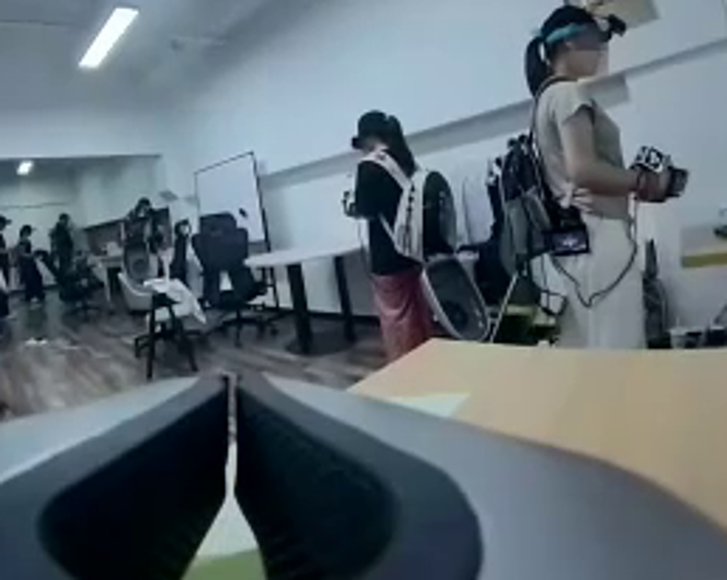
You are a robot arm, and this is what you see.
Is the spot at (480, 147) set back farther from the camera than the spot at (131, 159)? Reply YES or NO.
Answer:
NO
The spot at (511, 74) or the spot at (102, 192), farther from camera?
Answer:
spot at (102, 192)
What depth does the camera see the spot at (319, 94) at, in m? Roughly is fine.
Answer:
3.4
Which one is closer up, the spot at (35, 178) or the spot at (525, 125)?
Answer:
spot at (525, 125)
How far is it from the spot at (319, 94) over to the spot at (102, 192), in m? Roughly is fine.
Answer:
3.7
